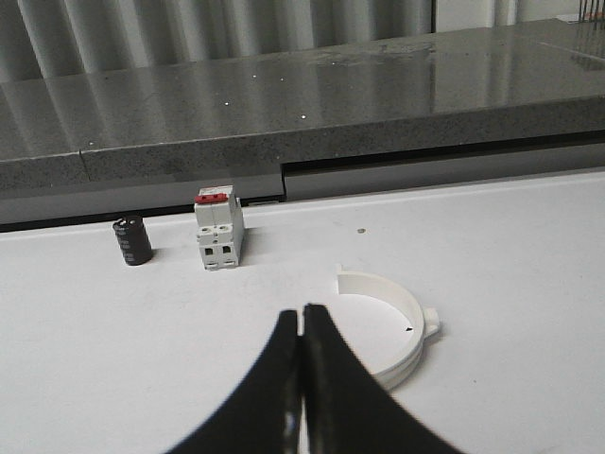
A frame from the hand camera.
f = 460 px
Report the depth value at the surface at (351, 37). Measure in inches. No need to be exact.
The camera is 43 in from the surface at (351, 37).

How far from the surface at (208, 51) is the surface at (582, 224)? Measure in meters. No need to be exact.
roughly 0.87 m

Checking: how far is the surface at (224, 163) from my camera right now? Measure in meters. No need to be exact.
It's roughly 0.56 m from the lens.

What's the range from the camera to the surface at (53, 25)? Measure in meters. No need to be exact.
That's 1.08 m.

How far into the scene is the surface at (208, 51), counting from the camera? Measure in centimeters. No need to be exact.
Depth: 108 cm.

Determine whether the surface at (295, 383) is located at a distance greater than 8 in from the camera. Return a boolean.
False

